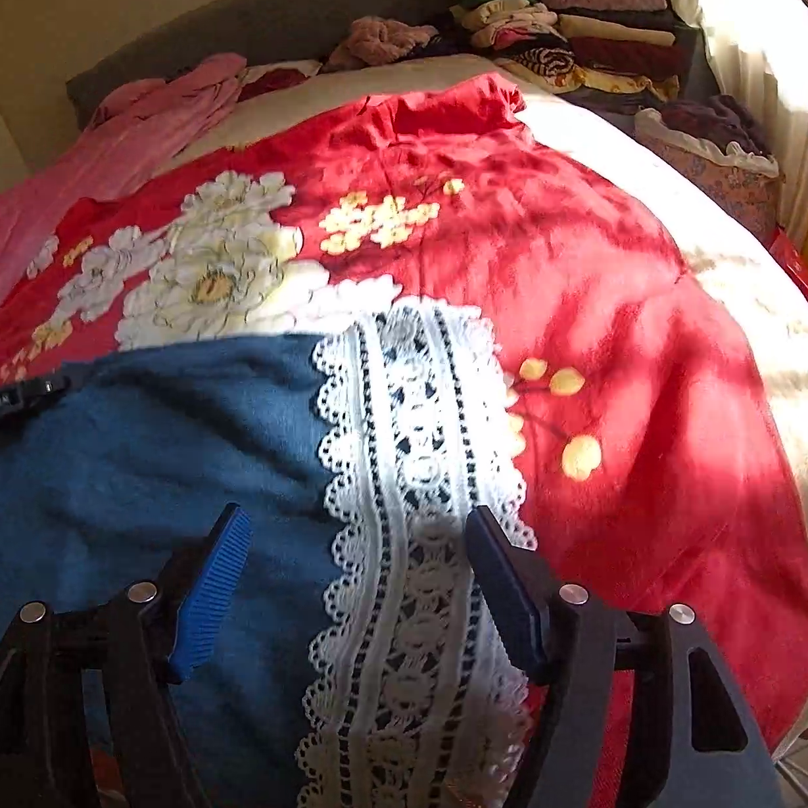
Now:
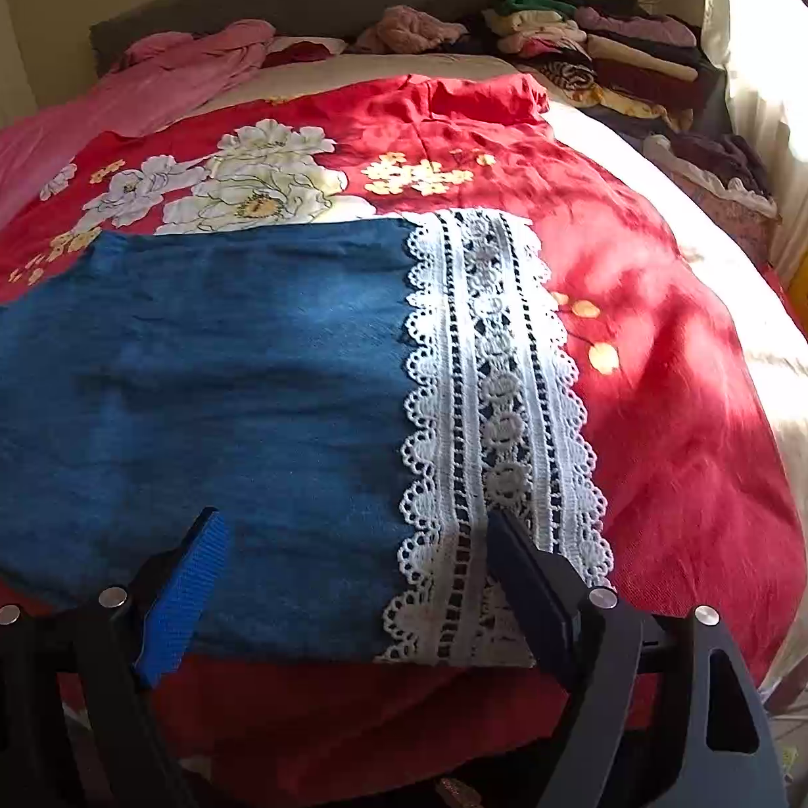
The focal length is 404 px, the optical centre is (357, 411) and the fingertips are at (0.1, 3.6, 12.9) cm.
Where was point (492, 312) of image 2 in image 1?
[421, 427]
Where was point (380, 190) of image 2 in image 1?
[336, 248]
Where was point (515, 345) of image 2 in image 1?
[447, 469]
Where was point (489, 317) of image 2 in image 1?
[416, 435]
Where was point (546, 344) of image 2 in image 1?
[487, 460]
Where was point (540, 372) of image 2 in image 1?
[476, 501]
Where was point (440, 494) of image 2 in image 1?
[349, 643]
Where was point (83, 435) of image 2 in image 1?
[53, 572]
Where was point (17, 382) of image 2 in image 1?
[4, 509]
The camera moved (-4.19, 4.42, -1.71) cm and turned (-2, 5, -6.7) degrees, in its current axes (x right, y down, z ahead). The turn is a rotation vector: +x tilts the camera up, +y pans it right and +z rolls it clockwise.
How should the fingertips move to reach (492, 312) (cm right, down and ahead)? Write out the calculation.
Same point in image 1: (421, 427)
Lens distortion: small
Without the rotation = (421, 427) rotated by (2, -5, 6.7) degrees = (384, 418)
Parallax in x = 384 - 492 = -108 px
Pixels from centre = 384 - 357 = 27 px
Depth = (focal length * move right - pixels from centre * move ahead) / parallax = (404 * (-4.19) - 27 * (-1.71)) / (-108) = (-1692.76 - (-46.17)) / (-108) = -1646.59 / (-108) = 15.2 cm
Right of the camera: about 5.4 cm
Down from the camera: about -4.0 cm
Offset = (right, down, depth) - fingertips = (5.4, -4.0, 15.2) - (0.1, 3.6, 12.9) = (5.3, -7.6, 2.3) cm
Between the fingers? no
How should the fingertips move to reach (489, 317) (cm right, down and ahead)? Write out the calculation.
Same point in image 1: (416, 435)
Lens distortion: small
Without the rotation = (416, 435) rotated by (2, -5, 6.7) degrees = (378, 425)
Parallax in x = 378 - 489 = -111 px
Pixels from centre = 378 - 357 = 21 px
Depth = (focal length * move right - pixels from centre * move ahead) / parallax = (404 * (-4.19) - 21 * (-1.71)) / (-111) = (-1692.76 - (-35.91)) / (-111) = -1656.85 / (-111) = 14.9 cm
Right of the camera: about 5.2 cm
Down from the camera: about -3.7 cm
Offset = (right, down, depth) - fingertips = (5.2, -3.7, 14.9) - (0.1, 3.6, 12.9) = (5.1, -7.3, 2.0) cm
Between the fingers? no
